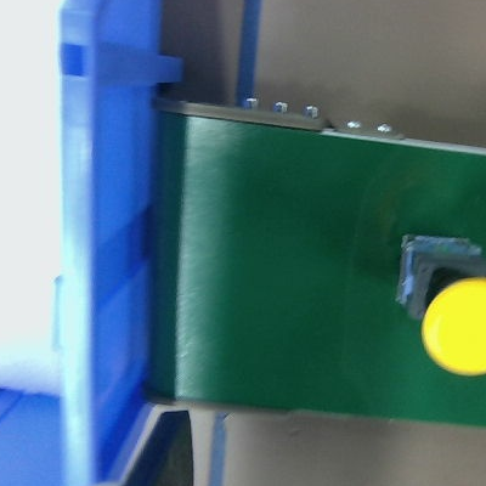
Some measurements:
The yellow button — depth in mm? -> 216
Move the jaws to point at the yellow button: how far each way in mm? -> 48 right, 13 up
